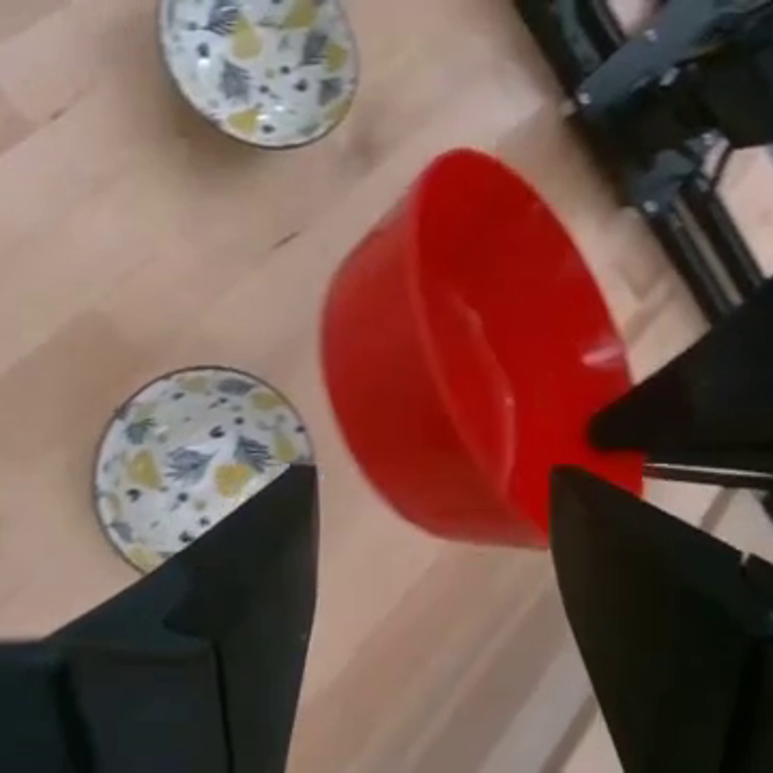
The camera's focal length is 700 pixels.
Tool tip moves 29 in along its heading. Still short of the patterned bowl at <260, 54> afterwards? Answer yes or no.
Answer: No
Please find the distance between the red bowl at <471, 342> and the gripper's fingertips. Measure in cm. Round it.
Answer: I'd put it at 15 cm.
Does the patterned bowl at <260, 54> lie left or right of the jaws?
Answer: That's left.
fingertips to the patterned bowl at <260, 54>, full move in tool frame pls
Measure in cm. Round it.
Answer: The gripper should go 7 cm to the left, 10 cm up and 40 cm forward.
